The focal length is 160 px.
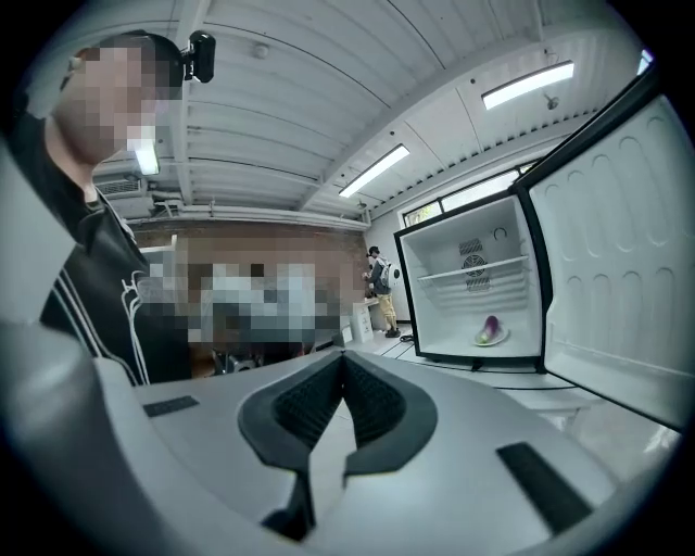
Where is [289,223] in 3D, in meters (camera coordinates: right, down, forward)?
(-1.072, -0.964, 2.932)

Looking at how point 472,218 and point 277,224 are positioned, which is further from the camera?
point 277,224

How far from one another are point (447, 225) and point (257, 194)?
9.464 ft

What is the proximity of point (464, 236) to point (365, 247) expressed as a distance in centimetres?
385.5

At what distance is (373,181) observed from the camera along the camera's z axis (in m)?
2.78

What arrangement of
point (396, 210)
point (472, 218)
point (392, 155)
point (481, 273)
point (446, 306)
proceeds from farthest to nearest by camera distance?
point (396, 210), point (392, 155), point (446, 306), point (481, 273), point (472, 218)

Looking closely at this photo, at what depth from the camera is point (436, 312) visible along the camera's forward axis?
634mm

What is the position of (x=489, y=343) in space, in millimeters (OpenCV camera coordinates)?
(463, 225, 409)

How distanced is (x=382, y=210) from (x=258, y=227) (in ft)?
9.14

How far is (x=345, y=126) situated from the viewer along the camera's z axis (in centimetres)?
155.9

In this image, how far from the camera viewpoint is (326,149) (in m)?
1.86

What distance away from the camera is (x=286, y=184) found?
234.6 centimetres

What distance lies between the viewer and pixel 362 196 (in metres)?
3.20

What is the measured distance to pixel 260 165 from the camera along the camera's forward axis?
1829 mm

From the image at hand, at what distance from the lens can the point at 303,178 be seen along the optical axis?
7.609ft

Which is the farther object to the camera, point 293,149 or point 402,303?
point 402,303

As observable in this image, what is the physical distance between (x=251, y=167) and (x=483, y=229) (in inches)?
100.62
